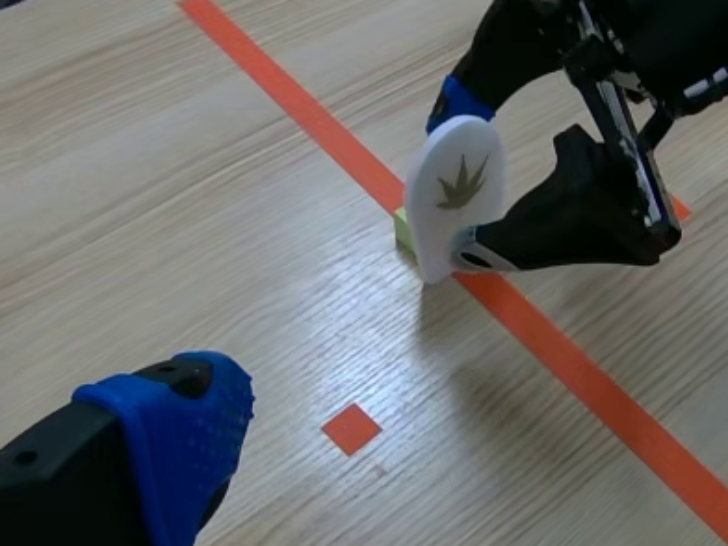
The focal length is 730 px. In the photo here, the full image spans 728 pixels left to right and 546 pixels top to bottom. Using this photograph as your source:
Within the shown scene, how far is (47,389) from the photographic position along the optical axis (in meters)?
0.349

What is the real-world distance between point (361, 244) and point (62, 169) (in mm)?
175

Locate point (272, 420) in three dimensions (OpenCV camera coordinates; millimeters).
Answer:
(-41, 67, 332)

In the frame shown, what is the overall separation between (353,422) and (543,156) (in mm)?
195

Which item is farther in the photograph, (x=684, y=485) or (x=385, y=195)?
(x=385, y=195)

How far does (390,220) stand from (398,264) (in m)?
0.030

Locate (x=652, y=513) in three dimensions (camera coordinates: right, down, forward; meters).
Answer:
(0.124, 0.103, 0.295)

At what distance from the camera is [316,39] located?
1.602 feet

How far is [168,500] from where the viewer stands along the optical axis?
9.7 centimetres

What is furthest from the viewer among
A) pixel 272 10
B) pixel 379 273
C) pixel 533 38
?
pixel 272 10

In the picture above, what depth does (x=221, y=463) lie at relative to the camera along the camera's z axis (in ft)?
0.359

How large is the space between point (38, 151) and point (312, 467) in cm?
25.2

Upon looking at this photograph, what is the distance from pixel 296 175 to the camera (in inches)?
16.53

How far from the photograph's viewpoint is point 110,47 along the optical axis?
491 mm

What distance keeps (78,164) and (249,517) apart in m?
0.233

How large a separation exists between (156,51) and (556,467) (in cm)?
35.5

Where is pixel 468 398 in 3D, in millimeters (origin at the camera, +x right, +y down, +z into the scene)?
(49, 58, 333)

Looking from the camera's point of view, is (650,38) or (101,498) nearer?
(101,498)

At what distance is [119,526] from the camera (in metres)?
0.090

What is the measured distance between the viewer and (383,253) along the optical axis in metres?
0.385

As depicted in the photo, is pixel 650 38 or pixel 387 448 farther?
pixel 387 448

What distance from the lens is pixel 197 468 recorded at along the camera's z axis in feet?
0.340

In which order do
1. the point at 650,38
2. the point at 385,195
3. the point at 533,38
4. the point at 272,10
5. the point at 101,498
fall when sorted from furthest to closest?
the point at 272,10, the point at 385,195, the point at 533,38, the point at 650,38, the point at 101,498
